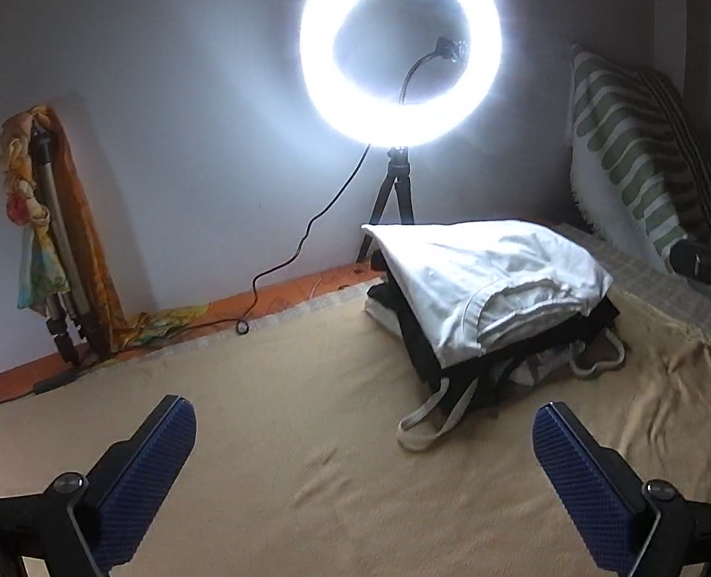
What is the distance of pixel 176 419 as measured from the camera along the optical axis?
99 mm

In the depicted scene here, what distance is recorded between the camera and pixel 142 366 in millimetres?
450

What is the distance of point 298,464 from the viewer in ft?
1.10

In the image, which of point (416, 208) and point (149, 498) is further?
point (416, 208)

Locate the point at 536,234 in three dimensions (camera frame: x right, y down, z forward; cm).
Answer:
(23.2, -6.9, 48.2)

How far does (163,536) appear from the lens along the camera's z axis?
26.2 cm

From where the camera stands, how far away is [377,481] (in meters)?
0.32

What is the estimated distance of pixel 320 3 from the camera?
375 mm

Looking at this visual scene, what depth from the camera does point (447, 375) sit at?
1.235ft

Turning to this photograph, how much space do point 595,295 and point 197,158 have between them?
51.6 centimetres

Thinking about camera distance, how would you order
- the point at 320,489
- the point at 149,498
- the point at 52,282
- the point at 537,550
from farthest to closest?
the point at 52,282, the point at 320,489, the point at 537,550, the point at 149,498

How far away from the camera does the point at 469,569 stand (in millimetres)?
243

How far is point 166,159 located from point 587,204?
2.594ft

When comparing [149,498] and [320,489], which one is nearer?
[149,498]

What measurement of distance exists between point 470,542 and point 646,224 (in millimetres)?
716

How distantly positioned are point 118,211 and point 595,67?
0.91m

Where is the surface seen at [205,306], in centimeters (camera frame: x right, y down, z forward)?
(-21.9, 2.7, 56.9)
